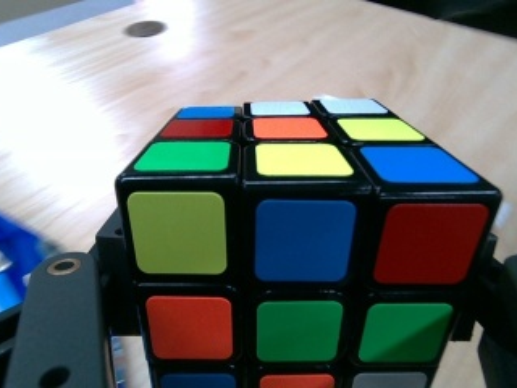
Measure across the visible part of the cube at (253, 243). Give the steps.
True size ~ 6.3 cm
Opposite edges: (126, 243), (483, 243)
Size in the image = 483 - 126 = 357 px
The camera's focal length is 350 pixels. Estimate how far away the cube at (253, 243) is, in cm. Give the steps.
Distance from the camera = focal length * true size / size in the image = 350 * 6.3 / 357 = 6.2 cm
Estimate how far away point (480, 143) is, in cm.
25.9
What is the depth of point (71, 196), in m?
0.232
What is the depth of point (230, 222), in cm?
6.0
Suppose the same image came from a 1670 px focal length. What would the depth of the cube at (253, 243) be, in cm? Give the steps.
Distance from the camera = focal length * true size / size in the image = 1670 * 6.3 / 357 = 29.5 cm
